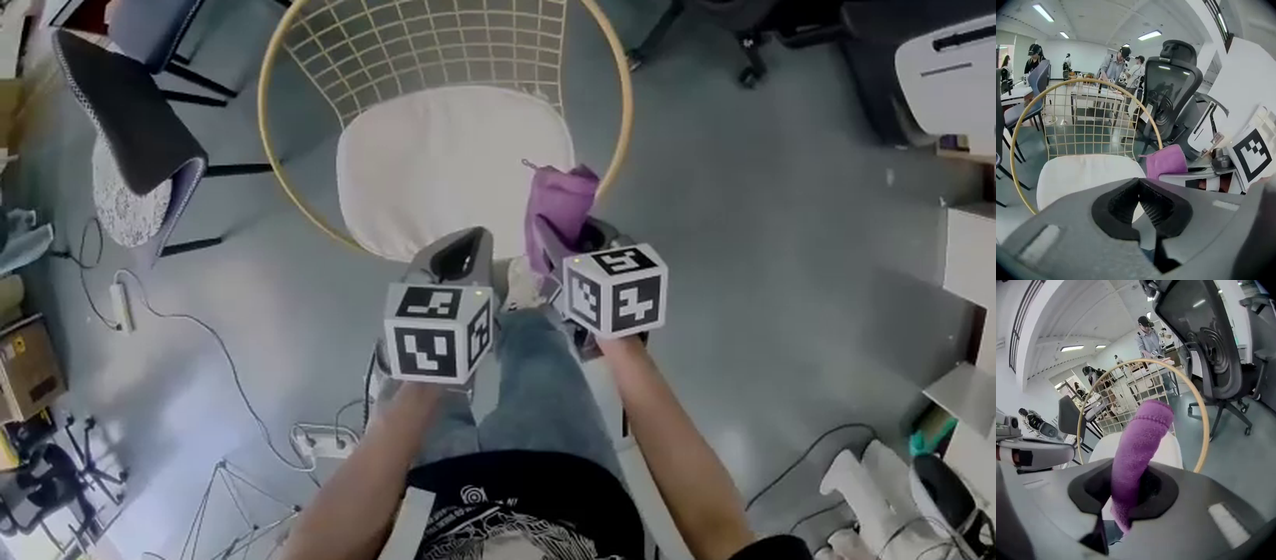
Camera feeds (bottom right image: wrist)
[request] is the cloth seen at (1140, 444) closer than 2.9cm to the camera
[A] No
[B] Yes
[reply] [A] No
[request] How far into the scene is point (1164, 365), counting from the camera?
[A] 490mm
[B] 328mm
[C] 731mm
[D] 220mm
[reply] [D] 220mm
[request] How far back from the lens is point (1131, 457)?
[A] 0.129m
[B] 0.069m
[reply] [B] 0.069m
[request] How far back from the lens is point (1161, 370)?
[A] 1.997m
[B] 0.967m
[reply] [B] 0.967m
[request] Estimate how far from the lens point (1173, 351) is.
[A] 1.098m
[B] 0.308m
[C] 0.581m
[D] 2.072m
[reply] [D] 2.072m
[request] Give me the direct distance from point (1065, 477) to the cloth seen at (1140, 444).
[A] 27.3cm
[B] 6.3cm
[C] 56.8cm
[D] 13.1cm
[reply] [B] 6.3cm
